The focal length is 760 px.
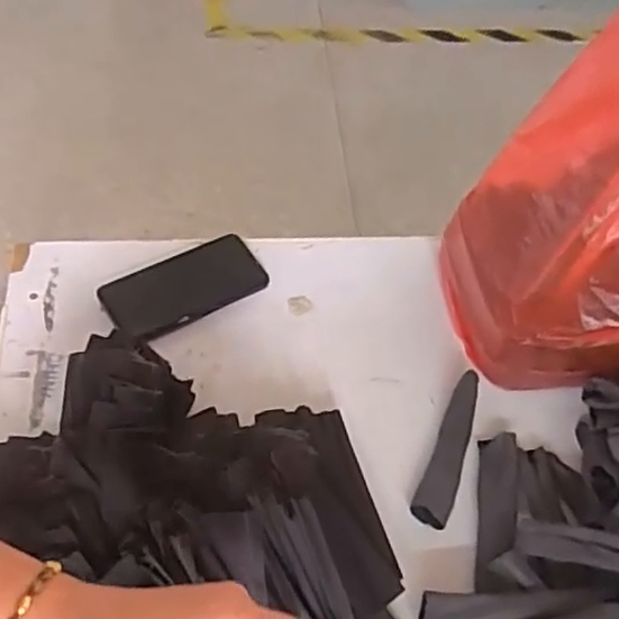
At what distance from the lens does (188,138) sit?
2.13m

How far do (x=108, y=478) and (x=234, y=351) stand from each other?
21.9 centimetres

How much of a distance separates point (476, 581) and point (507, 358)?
0.21 metres

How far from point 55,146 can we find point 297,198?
64.8cm

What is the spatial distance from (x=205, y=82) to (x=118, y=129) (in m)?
0.36

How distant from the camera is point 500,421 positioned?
0.73 meters

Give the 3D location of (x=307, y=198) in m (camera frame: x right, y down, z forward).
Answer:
(-0.008, -0.300, 2.076)

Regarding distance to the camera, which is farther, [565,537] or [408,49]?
[408,49]

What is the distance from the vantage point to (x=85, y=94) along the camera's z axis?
2214 millimetres

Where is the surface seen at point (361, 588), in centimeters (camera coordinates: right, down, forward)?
(4.1, 22.5, 60.5)

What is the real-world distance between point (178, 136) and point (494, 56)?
920mm

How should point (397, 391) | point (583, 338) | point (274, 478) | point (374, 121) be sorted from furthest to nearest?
point (374, 121)
point (397, 391)
point (583, 338)
point (274, 478)

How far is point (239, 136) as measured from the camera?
2161mm

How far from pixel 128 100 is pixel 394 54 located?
31.35 inches

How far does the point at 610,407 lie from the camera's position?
2.287ft

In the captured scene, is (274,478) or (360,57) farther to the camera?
(360,57)

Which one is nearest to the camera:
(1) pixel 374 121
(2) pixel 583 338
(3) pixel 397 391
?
(2) pixel 583 338

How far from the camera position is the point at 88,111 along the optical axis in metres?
2.13

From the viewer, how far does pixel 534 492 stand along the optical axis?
67.9cm

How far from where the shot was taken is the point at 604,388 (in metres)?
0.71

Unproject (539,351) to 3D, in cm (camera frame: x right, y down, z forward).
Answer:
(21.1, 3.9, 70.1)

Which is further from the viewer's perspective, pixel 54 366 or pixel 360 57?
pixel 360 57

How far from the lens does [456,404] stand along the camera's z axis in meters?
0.74
